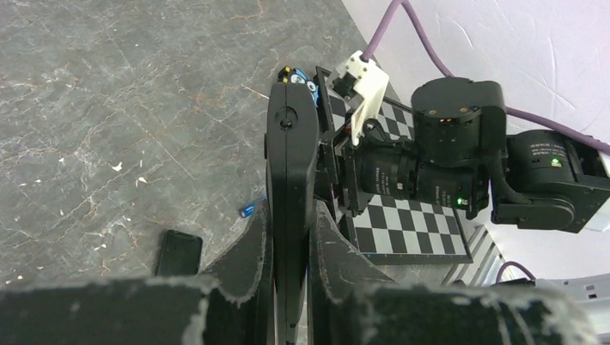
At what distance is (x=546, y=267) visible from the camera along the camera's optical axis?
75.8 cm

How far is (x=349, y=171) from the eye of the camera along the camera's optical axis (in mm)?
364

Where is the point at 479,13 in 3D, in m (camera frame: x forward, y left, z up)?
(0.685, -0.325, 0.297)

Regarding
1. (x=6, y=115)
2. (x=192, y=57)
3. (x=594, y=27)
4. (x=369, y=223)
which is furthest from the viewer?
(x=594, y=27)

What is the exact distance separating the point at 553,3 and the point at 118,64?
677 millimetres

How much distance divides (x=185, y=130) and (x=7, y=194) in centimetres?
17.5

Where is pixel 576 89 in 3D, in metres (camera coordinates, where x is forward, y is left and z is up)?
(0.634, -0.464, 0.142)

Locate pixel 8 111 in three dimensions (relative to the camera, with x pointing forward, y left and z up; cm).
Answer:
(30.5, 25.1, 5.1)

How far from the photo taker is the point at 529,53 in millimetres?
658

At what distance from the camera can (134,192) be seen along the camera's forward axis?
13.74 inches

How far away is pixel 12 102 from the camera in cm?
31.0

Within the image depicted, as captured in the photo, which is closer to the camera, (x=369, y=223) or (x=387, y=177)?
(x=387, y=177)

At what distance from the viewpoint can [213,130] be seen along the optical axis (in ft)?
1.44

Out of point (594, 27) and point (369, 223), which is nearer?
point (369, 223)

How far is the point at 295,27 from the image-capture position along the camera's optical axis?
635 mm

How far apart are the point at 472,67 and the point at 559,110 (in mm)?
168

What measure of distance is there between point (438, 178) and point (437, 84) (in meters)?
0.08

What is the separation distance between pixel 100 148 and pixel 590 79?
735 millimetres

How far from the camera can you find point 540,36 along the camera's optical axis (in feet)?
2.10

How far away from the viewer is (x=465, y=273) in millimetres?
676

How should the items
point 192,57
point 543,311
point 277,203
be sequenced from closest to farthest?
point 543,311, point 277,203, point 192,57

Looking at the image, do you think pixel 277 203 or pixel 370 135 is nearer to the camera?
pixel 277 203

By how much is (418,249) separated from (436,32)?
441 millimetres
